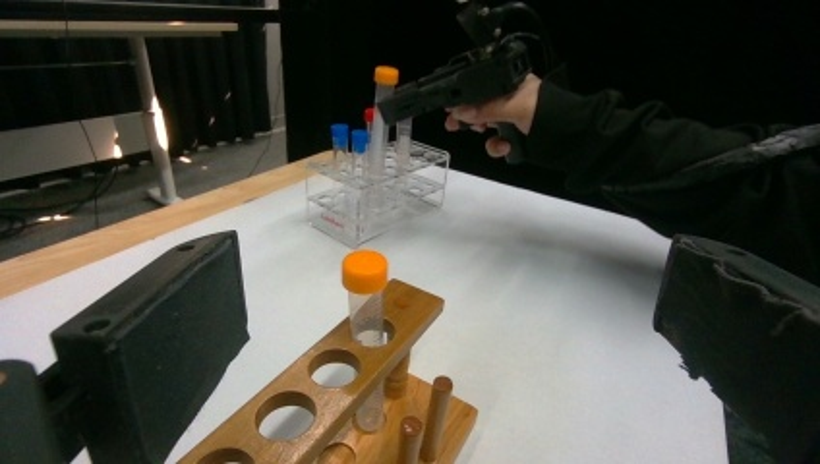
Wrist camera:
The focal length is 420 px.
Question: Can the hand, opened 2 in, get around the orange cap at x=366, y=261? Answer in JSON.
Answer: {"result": true}

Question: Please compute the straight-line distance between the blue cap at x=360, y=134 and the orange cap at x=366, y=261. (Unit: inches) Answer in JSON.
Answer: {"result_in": 9}

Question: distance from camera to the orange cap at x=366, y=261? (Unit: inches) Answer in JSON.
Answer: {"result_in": 8}

